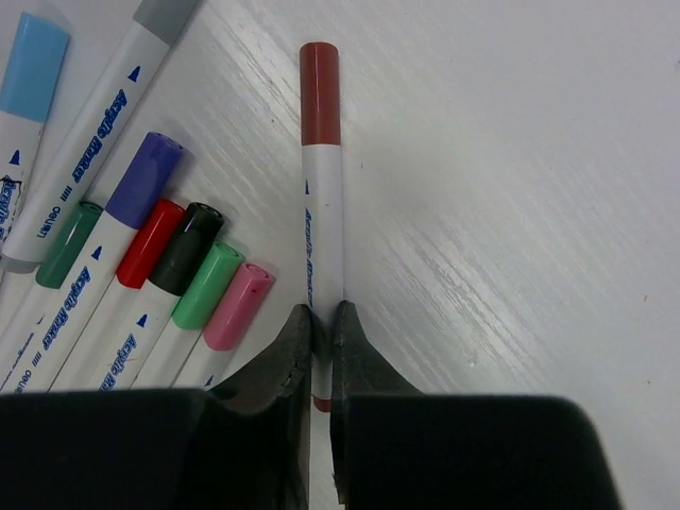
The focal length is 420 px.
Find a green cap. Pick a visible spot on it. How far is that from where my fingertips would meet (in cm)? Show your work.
Where the fingertips would meet: at (327, 312), depth ~ 14.9 cm
Green cap: at (197, 305), depth ~ 14.1 cm
Ahead = object depth - fingertip depth = 14.1 - 14.9 = -0.8 cm
Right of the fingertips ~ -4.3 cm
Down from the fingertips ~ -0.3 cm
Distance = sqrt(ahead**2 + right**2 + down**2) = sqrt((-0.8)**2 + (-4.3)**2 + (-0.3)**2) = 4.4 cm
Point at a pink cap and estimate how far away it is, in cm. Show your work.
Position in the image: (251, 284)
Opposite edges: (214, 350), (260, 268)
Apparent size = sqrt((260 - 214)**2 + (350 - 268)**2) = 94 px
Real size ~ 3.3 cm
Depth = focal length * real size / apparent size = 420 * 3.3 / 94 = 14.7 cm
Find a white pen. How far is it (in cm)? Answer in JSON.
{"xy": [159, 21], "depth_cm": 12.6}
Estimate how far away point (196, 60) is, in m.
0.133
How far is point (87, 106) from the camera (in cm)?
12.9
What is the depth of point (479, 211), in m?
0.143
